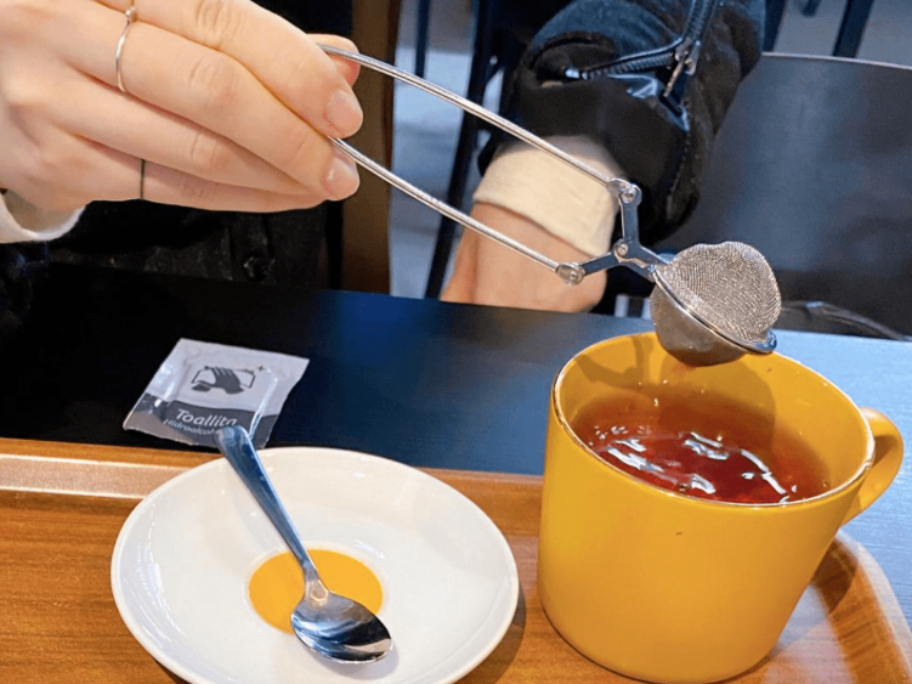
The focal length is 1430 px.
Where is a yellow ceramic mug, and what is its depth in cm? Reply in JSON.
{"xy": [694, 546], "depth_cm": 40.9}
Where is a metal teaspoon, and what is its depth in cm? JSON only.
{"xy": [317, 604], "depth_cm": 45.7}
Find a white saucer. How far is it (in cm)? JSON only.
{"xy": [340, 515], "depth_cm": 50.1}
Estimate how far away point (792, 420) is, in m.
0.452
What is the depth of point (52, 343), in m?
0.604
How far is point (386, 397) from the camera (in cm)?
58.6
